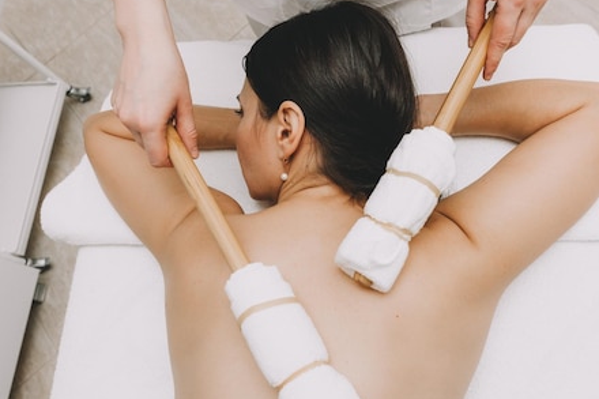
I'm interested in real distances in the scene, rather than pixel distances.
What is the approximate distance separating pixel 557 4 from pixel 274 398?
1.51 meters

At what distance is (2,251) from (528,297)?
134 cm

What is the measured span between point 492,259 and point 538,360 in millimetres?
224

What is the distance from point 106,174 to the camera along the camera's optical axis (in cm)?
100

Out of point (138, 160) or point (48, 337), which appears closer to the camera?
point (138, 160)

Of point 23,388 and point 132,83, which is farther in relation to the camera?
point 23,388

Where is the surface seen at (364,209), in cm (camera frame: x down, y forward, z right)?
(1, 74, 8)

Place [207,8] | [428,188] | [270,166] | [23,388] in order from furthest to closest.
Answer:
[207,8] → [23,388] → [270,166] → [428,188]

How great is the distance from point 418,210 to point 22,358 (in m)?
1.36

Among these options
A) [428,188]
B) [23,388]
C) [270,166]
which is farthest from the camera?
[23,388]

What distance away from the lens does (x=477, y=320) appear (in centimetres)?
75

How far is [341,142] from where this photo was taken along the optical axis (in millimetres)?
787

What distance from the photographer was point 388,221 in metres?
0.67

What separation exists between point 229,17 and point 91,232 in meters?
1.05

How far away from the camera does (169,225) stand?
90 cm

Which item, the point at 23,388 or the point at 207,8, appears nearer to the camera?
the point at 23,388

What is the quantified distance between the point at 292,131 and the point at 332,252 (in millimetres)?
175

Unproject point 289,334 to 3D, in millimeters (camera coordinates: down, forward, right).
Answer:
(147, 628, -11)

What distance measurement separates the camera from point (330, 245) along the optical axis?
74 centimetres

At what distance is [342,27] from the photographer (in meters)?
0.82

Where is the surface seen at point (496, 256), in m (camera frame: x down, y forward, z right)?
(0.08, 0.76, 0.26)

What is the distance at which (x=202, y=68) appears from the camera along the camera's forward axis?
1.19m

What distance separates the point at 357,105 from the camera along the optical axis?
2.56 ft
